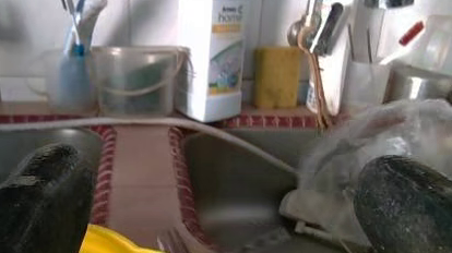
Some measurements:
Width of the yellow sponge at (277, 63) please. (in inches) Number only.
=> 2.6
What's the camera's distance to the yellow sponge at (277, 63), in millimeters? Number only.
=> 639
